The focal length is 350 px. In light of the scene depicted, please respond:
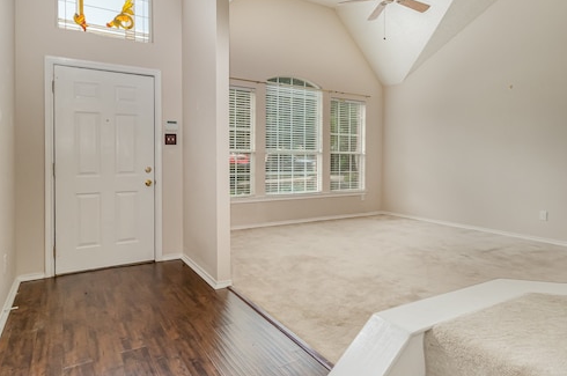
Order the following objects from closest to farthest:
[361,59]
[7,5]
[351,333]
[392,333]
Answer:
1. [392,333]
2. [351,333]
3. [7,5]
4. [361,59]

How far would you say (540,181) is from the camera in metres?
4.87

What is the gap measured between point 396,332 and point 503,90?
524 centimetres

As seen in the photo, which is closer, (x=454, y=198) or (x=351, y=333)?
(x=351, y=333)

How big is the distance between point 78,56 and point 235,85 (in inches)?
98.8

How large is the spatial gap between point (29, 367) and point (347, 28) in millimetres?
6795

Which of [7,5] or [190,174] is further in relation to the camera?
[190,174]

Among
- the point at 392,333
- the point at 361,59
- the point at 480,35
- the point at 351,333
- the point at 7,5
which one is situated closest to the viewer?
the point at 392,333

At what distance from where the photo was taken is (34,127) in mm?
3355

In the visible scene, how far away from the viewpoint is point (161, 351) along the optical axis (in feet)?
7.27

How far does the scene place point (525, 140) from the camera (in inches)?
197

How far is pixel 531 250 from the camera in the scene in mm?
4474

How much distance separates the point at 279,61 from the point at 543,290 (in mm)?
5245

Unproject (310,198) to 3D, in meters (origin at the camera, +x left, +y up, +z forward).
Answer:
(-0.51, -0.18, 6.58)

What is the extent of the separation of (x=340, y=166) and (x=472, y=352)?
586cm

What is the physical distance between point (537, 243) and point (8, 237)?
6073 millimetres

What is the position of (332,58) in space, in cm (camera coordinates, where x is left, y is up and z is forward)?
(-95, 251, 659)

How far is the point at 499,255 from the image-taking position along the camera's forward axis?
4.29 m

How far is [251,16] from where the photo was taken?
18.6ft

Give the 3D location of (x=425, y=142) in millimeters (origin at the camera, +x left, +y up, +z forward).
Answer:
(-2671, 860, 6505)

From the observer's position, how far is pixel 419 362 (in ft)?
4.58

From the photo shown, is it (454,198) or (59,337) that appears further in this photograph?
(454,198)

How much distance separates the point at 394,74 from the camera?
22.4 feet
